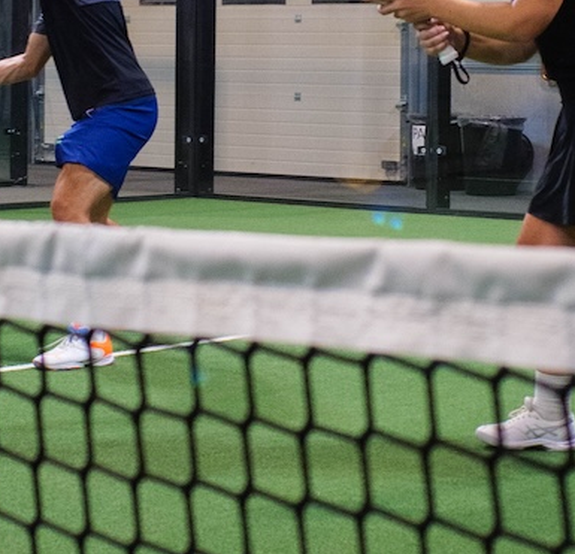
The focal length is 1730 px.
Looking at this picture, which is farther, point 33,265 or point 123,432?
point 123,432

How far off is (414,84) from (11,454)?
923cm

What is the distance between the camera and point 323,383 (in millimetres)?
5544

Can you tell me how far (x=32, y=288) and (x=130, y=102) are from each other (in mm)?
3783

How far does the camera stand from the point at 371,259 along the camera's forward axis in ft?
5.50

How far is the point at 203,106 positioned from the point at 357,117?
113cm

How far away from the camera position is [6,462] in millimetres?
4352

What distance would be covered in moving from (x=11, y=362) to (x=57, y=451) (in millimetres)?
1660

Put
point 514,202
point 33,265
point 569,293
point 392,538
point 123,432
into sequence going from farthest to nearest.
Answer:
point 514,202 > point 123,432 > point 392,538 > point 33,265 > point 569,293

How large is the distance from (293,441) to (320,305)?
3019 mm

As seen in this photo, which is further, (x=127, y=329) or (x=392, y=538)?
(x=392, y=538)

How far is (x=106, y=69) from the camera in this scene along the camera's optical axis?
5633 mm

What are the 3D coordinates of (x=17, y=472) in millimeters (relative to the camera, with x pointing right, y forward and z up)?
(-649, 4180, -468)

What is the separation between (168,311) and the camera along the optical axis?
1.80 metres

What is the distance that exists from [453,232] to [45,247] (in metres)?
8.21

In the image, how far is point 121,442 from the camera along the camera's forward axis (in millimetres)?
4594

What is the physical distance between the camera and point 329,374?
569 centimetres

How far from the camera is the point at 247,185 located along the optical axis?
39.7 feet

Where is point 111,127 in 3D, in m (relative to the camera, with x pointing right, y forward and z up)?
(-0.57, 5.59, 0.48)

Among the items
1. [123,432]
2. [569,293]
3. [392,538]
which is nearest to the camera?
[569,293]

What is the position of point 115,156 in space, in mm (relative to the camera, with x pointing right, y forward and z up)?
(-555, 5575, 391)

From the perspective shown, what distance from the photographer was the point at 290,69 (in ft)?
38.7

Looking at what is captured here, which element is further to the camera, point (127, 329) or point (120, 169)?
point (120, 169)
